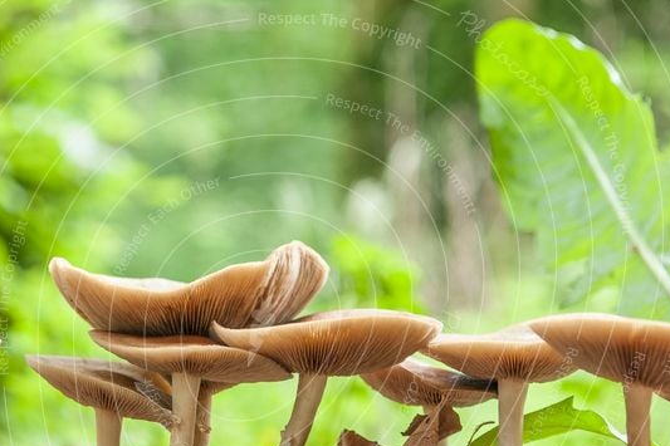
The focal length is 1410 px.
How far into the scene is the green foliage at <595, 176>, counting from the camera in mm? 418
Estimate, in the real 3D scene, the distance from the mushroom at <196, 297> to the green foliage at <595, 176>. Give it in mm. 151
